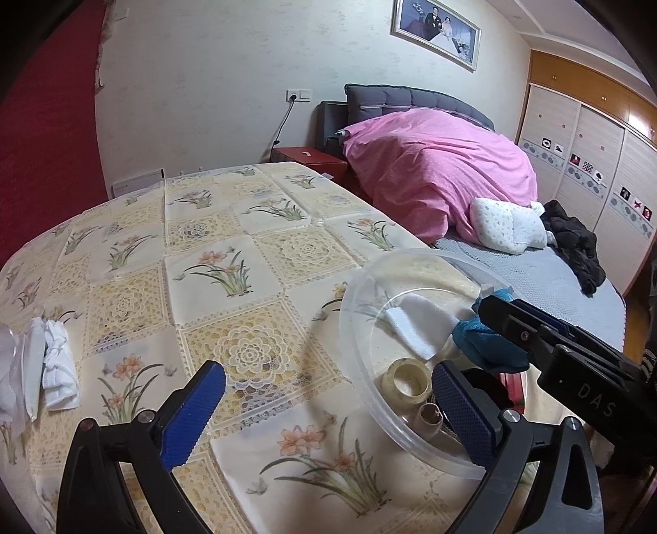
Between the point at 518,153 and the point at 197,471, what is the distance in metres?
2.36

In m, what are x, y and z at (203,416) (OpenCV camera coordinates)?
(-0.051, 0.051, 0.084)

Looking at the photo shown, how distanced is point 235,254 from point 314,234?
100mm

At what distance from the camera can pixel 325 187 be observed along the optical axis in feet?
1.40

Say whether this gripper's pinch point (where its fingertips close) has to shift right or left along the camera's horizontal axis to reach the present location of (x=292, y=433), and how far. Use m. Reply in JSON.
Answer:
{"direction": "left", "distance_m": 0.023}

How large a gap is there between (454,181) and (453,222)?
17.7 centimetres

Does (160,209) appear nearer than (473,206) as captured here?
Yes

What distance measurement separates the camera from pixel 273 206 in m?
0.35

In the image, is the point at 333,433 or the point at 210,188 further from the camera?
the point at 210,188

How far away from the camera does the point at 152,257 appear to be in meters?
0.24

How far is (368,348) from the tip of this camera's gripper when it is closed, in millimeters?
72

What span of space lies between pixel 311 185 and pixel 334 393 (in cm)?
36.7

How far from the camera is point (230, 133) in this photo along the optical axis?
1.32 metres

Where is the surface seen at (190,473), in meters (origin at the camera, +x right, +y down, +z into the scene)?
(-0.085, 0.111, 0.106)

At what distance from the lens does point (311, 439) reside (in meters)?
0.14

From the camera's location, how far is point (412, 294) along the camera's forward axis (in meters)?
0.23

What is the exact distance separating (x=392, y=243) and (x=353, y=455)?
9.83 inches

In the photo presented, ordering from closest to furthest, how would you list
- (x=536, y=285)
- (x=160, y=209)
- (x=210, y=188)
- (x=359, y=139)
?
(x=160, y=209) < (x=210, y=188) < (x=536, y=285) < (x=359, y=139)

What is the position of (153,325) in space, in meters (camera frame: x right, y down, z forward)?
(-0.151, 0.030, 0.177)

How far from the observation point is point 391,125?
49.32 inches

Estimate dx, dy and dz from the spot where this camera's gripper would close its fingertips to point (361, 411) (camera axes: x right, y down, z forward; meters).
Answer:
(0.021, 0.047, 0.025)

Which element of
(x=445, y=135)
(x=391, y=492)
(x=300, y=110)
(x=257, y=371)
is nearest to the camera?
(x=391, y=492)

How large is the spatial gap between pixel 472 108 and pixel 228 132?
208.0 centimetres

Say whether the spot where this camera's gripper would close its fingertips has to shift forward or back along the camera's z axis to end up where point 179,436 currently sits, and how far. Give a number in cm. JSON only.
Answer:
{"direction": "back", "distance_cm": 6.7}

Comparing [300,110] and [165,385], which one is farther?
[300,110]

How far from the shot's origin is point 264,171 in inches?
18.09

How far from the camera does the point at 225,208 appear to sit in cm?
33.0
